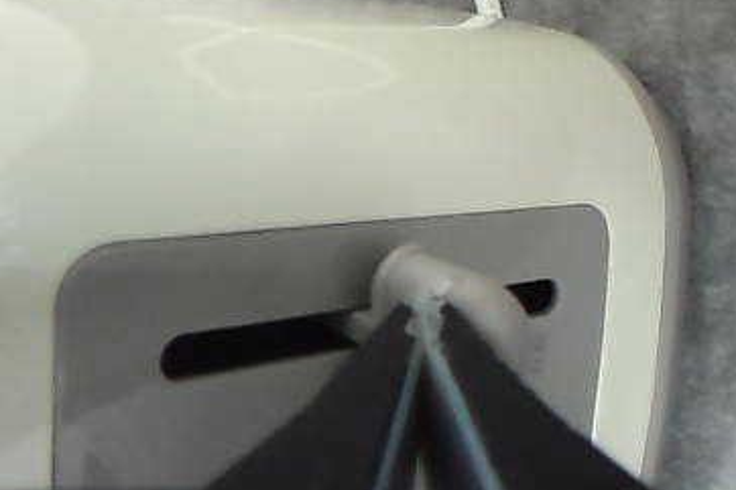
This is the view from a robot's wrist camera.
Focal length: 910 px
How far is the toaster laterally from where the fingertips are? Left 47 millimetres
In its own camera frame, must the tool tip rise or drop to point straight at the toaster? Up
